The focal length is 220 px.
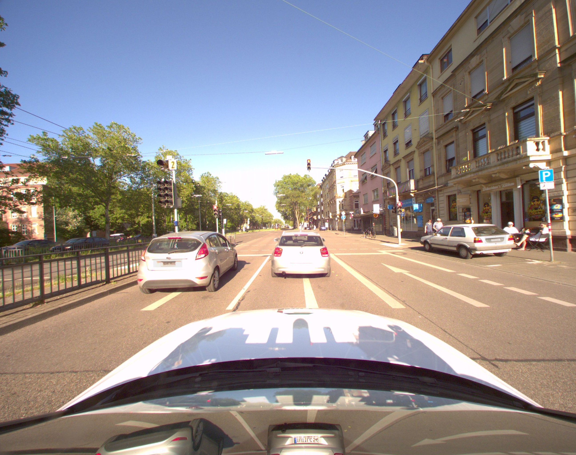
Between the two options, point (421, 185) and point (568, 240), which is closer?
point (568, 240)

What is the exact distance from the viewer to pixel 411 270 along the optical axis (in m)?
7.16

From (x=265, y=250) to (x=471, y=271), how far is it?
9780 millimetres

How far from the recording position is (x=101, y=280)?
6.01 m

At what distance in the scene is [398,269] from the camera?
24.2 feet

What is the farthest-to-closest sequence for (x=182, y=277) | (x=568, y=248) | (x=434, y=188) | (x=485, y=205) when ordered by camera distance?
(x=434, y=188) > (x=485, y=205) > (x=568, y=248) > (x=182, y=277)

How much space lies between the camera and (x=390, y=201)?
973 inches

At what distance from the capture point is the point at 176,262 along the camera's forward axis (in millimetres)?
4592

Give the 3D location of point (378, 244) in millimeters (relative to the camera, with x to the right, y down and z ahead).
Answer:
(6809, 1376, 16912)

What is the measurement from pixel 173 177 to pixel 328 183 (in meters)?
57.4

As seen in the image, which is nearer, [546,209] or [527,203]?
[546,209]

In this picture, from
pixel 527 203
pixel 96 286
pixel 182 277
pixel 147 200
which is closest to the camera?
pixel 182 277

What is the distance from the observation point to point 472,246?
8685mm

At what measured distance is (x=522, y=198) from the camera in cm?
1089

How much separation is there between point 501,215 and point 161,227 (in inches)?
1722

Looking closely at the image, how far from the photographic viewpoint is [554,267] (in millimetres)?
6792

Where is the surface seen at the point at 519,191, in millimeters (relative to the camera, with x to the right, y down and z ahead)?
(11515, -1718, 10934)

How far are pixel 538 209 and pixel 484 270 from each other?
6.62 meters

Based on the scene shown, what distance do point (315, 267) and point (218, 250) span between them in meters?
2.59

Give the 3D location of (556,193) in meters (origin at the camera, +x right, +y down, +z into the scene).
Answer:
(11.26, -1.38, 9.19)

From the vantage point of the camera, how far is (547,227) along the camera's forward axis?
9452 millimetres

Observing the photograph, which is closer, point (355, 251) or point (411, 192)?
point (355, 251)

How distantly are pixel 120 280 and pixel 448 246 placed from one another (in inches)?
498
